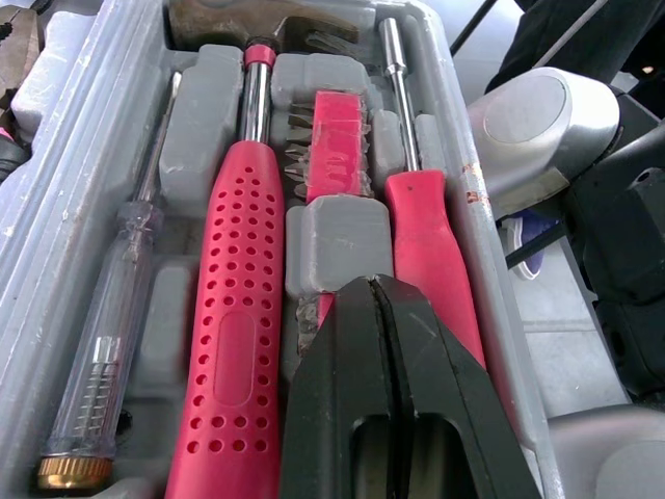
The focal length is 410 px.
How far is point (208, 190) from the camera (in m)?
0.115
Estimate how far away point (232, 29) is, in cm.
14.6
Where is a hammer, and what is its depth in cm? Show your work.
Position in the image: (289, 26)
Opposite edges: (170, 26), (355, 26)
Size in the image = 355 - 170 = 185 px
Physical size ≈ 6.8 cm
Depth = focal length * physical size / size in the image = 410 * 6.8 / 185 = 15.1 cm
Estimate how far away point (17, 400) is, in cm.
7.4
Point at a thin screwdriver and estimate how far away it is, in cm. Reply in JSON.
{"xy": [227, 447], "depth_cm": 7.6}
